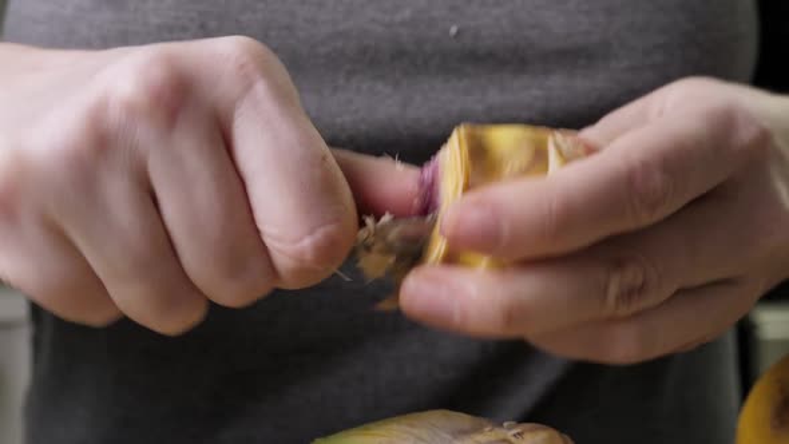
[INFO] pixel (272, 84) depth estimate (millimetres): 304
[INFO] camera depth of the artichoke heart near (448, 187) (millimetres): 296
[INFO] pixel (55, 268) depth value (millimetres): 309
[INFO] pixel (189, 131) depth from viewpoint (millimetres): 297
